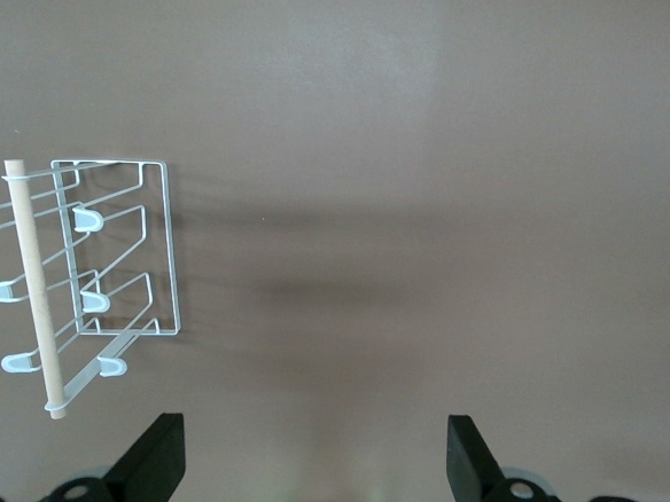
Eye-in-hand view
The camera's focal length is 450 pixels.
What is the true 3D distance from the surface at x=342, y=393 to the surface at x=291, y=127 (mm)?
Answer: About 370 millimetres, straight-line.
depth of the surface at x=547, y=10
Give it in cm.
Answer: Approximately 48.7 centimetres.
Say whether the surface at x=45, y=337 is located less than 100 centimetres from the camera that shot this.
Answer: Yes
